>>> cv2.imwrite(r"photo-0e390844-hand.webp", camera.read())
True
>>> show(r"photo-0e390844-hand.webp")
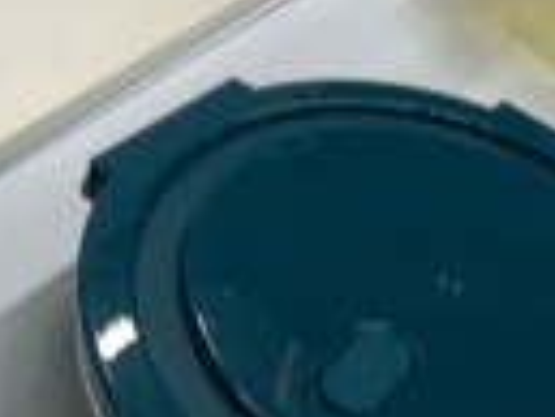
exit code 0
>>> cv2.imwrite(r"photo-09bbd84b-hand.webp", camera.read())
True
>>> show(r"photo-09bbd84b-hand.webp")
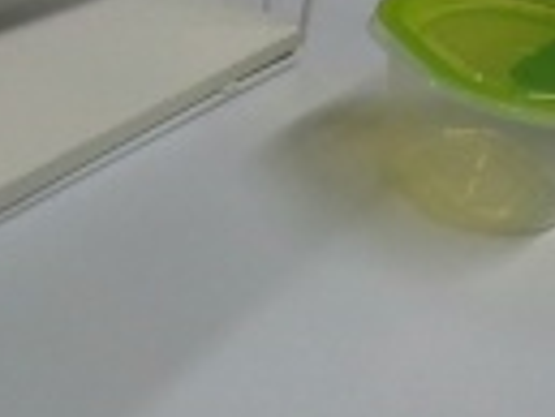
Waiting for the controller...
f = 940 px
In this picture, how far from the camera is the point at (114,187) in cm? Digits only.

33.0

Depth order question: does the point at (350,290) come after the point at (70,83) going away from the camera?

No

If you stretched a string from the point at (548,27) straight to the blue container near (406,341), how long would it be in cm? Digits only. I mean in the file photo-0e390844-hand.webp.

25.8

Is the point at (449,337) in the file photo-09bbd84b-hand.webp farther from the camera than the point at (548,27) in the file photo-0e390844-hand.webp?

No

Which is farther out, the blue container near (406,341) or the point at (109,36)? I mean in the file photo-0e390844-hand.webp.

point at (109,36)

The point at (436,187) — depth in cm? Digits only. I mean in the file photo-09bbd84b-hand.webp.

34.8

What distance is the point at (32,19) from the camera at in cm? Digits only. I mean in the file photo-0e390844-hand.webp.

33.2

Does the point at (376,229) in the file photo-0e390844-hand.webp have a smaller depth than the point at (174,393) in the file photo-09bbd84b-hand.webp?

Yes

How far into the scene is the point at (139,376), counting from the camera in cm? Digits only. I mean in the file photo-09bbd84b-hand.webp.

25.9

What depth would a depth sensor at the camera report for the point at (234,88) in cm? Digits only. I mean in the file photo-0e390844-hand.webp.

23.2

